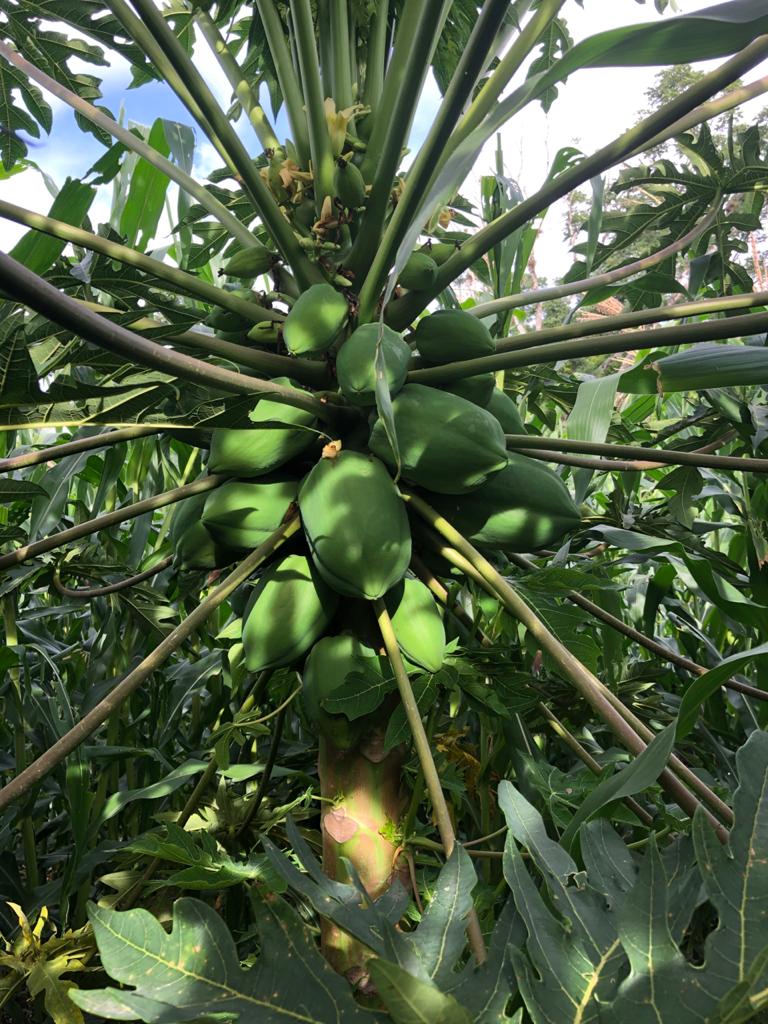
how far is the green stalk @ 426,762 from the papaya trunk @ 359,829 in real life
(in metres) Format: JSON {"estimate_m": 0.25}
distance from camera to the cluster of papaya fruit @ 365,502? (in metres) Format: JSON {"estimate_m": 1.60}
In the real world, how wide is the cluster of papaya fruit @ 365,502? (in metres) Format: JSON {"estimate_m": 0.56}
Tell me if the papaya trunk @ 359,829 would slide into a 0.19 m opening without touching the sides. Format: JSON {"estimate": true}
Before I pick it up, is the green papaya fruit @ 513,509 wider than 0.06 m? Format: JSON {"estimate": true}
